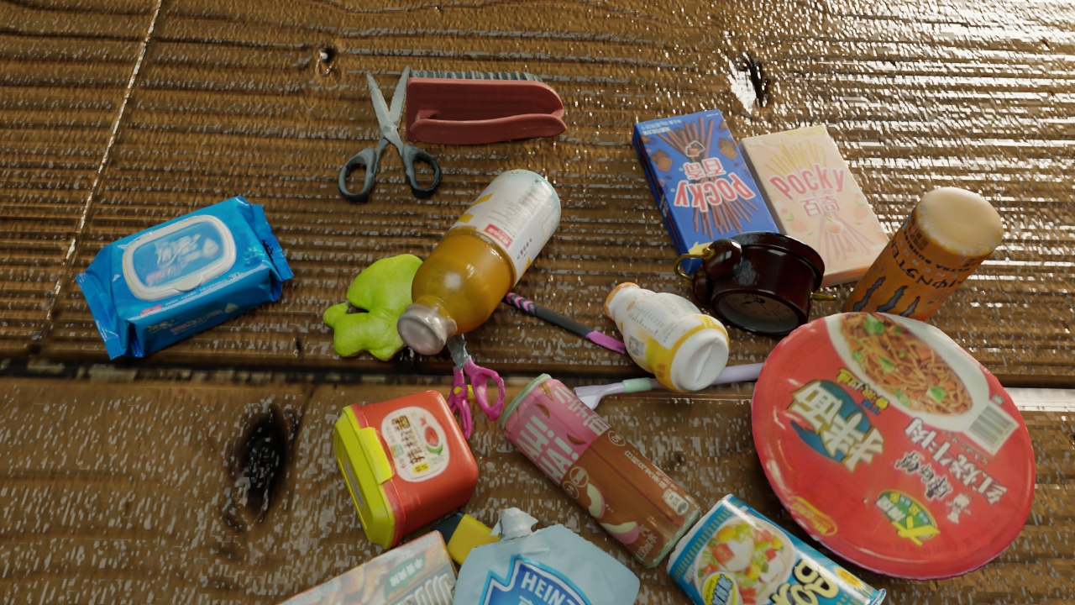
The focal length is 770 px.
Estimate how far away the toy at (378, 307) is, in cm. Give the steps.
Opposite edges: (384, 258), (384, 360)
Real size: about 8.4 cm
Apparent size = 360 - 258 = 102 px
Distance = focal length * real size / apparent size = 770 * 8.4 / 102 = 63.4 cm
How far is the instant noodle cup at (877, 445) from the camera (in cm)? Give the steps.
Opposite edges: (755, 445), (1032, 445)
Real size: about 20.0 cm
Apparent size = 1032 - 755 = 277 px
Distance = focal length * real size / apparent size = 770 * 20.0 / 277 = 55.6 cm
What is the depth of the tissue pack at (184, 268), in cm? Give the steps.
Opposite edges: (93, 318), (277, 240)
Real size: about 16.2 cm
Apparent size = sqrt((277 - 93)^2 + (318 - 240)^2) = 200 px
Distance = focal length * real size / apparent size = 770 * 16.2 / 200 = 62.4 cm
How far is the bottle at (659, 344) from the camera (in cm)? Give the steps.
Opposite edges: (607, 296), (720, 373)
Real size: about 10.5 cm
Apparent size = sqrt((720 - 607)^2 + (373 - 296)^2) = 137 px
Distance = focal length * real size / apparent size = 770 * 10.5 / 137 = 59.0 cm
